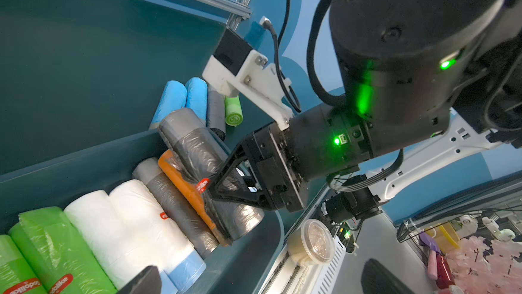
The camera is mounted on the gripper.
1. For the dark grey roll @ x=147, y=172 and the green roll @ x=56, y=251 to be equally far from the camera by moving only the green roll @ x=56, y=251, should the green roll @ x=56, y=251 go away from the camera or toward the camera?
away from the camera
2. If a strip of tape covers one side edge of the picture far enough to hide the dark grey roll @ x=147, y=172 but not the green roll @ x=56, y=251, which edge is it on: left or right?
right
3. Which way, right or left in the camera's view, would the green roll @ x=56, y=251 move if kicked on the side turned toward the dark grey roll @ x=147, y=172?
left
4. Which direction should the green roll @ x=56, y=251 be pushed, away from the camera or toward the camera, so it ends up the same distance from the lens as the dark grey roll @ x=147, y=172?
away from the camera
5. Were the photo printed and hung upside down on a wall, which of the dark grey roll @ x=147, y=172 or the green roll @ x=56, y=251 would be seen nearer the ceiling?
the green roll
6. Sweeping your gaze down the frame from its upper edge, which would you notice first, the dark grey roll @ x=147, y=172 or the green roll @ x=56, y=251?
the dark grey roll
